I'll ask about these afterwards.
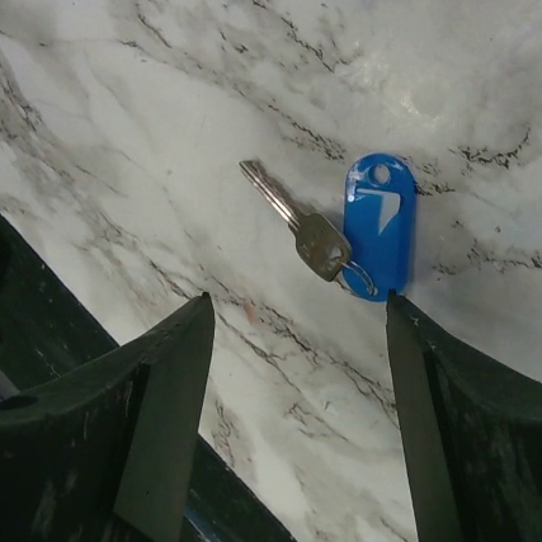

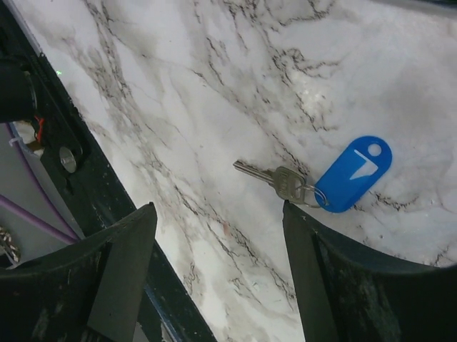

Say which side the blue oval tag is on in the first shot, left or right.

right

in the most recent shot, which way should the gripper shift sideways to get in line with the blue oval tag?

right

